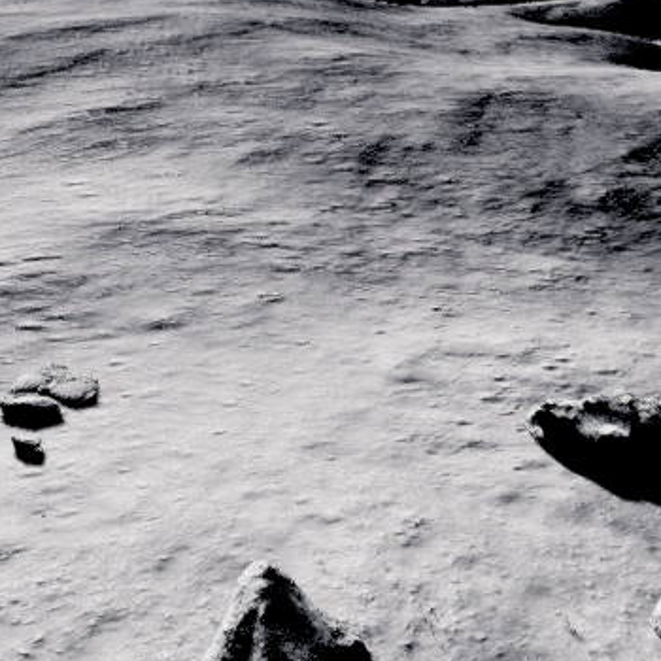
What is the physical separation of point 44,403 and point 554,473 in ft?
39.5

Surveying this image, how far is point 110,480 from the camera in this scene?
12.1 m

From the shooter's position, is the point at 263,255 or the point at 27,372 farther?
the point at 263,255

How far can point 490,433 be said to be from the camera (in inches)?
623

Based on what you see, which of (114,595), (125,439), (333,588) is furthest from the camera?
(125,439)

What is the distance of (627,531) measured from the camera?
42.3ft

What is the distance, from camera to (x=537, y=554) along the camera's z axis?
11796 millimetres

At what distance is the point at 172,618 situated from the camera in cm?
920

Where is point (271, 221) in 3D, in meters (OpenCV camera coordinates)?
(-2.99, -5.44, 29.45)

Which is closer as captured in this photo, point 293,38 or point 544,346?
point 544,346

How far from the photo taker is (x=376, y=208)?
33.3 m

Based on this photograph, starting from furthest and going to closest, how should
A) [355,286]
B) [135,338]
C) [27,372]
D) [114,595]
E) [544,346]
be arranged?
[355,286] → [544,346] → [135,338] → [27,372] → [114,595]

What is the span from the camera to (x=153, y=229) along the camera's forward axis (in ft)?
88.5

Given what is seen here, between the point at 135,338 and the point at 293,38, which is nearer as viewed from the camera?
the point at 135,338

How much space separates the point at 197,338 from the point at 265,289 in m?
4.50

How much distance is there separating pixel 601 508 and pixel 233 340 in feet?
36.1

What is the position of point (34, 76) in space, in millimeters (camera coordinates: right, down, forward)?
(-30535, -26276, 59089)

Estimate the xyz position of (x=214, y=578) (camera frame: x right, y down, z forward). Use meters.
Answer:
(-1.91, 4.00, 10.03)

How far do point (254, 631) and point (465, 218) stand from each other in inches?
1177

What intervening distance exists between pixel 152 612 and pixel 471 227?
27.3 meters

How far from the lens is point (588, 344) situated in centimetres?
2245

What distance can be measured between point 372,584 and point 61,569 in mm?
5088

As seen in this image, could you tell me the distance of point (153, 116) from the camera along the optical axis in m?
47.6
